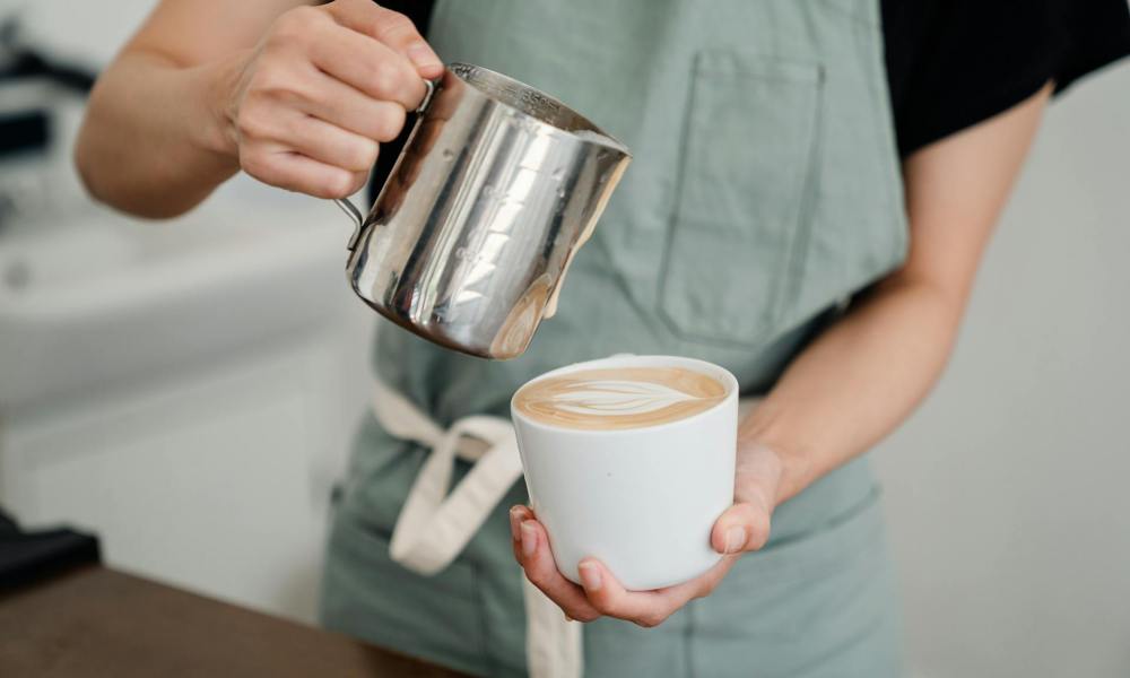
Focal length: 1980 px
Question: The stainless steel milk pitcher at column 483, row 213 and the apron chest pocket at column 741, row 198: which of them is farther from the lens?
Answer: The apron chest pocket

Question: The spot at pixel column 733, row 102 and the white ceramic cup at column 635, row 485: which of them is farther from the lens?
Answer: The spot at pixel column 733, row 102

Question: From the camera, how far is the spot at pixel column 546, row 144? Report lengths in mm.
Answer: 766 millimeters

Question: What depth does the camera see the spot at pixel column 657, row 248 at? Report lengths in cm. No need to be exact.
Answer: 106 centimeters

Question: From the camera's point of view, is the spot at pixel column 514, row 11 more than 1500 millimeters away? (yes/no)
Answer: No

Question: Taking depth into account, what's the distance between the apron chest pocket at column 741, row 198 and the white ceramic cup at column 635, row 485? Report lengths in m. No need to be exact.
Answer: 0.30 meters

